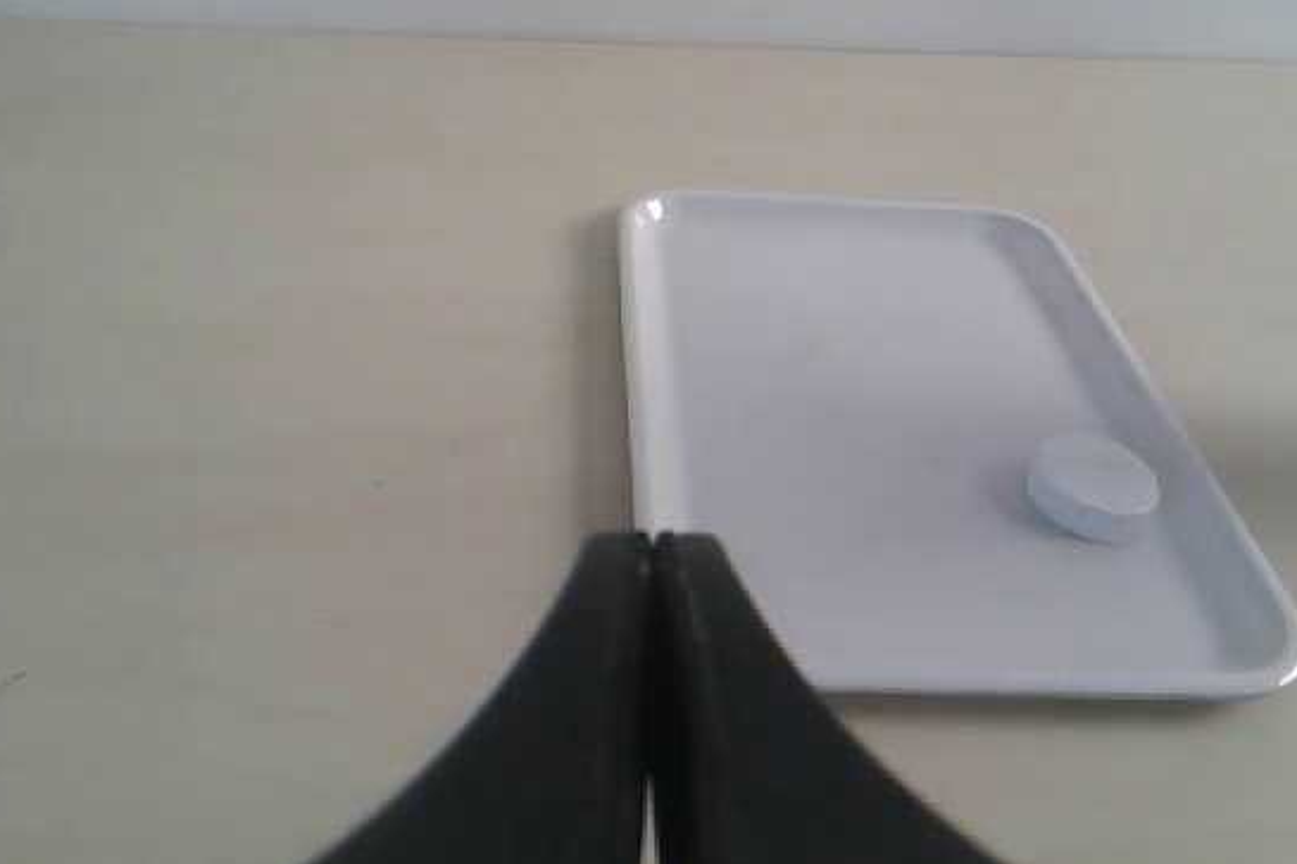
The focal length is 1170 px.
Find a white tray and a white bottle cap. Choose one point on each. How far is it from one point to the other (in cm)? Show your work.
White tray: at (853, 372), depth ≈ 42.6 cm
White bottle cap: at (1086, 479), depth ≈ 37.2 cm
Gap across the image ≈ 7.1 cm
Depth gap = 42.6 - 37.2 = 5.4 cm
Straight-line distance = sqrt(gap across the image^2 + depth gap^2) = sqrt(7.1^2 + 5.4^2) = 8.9 cm
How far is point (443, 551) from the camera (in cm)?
33.9
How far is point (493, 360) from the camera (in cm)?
41.3
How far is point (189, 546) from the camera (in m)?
0.332
